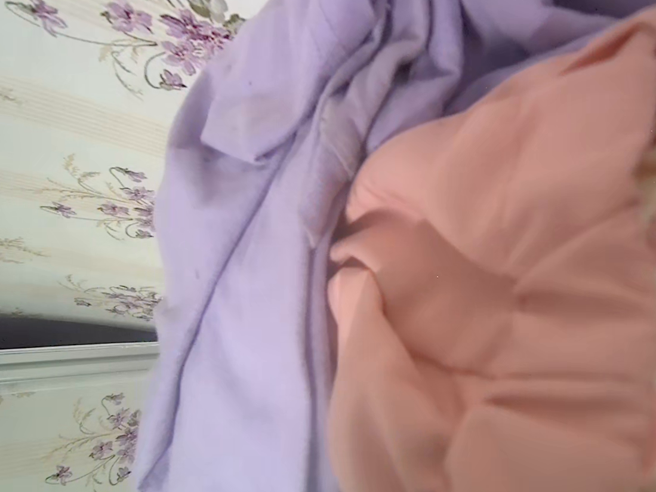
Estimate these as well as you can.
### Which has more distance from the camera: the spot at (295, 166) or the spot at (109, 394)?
spot at (109, 394)

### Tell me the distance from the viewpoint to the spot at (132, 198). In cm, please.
41.9

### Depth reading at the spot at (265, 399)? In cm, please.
14.5

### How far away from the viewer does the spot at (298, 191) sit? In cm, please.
12.7

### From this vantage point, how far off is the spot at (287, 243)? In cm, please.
13.1

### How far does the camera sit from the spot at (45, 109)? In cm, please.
33.3

